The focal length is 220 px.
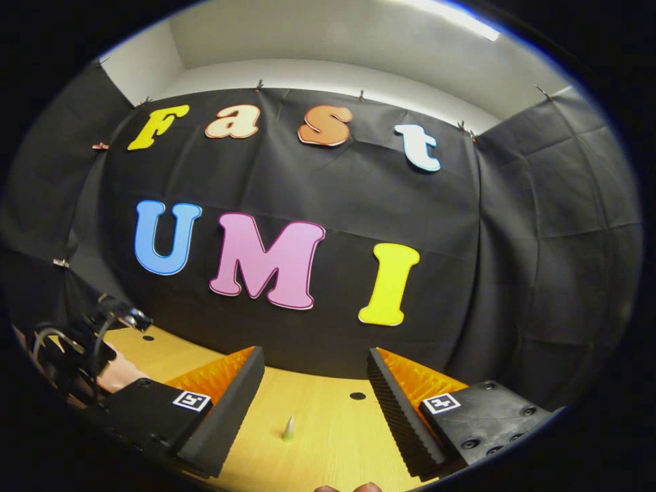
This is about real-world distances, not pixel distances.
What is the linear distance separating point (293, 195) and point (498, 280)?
811 millimetres

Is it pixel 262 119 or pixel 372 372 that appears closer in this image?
pixel 372 372

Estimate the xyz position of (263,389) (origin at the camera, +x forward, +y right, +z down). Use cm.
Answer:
(53.2, -20.2, 52.6)

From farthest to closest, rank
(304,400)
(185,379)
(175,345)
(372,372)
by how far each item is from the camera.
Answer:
(175,345) > (304,400) > (372,372) > (185,379)

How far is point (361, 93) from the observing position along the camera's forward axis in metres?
0.827

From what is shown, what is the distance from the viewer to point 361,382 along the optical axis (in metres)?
0.667

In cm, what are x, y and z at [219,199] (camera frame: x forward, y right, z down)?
(66.4, -37.1, -18.3)

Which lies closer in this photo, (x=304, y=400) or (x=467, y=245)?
(x=304, y=400)

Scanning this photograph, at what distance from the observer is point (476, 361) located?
553 mm

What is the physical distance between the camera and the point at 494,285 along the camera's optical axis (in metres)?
0.618

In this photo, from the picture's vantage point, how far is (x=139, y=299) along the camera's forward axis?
674mm

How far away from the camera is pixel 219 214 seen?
0.662 meters

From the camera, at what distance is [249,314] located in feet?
2.165

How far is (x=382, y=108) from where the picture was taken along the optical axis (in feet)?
2.579

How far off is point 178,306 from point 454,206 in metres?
1.150

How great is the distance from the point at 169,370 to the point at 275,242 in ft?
2.100

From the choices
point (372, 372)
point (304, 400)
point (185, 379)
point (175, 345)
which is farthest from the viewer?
point (175, 345)

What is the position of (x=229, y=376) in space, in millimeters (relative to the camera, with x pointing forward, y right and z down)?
(89, -53, 80)

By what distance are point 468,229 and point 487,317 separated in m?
0.385

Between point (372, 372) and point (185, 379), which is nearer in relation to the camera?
point (185, 379)

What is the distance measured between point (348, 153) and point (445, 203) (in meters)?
0.417

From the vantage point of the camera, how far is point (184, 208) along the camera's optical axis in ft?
2.122

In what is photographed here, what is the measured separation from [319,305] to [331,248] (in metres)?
0.210
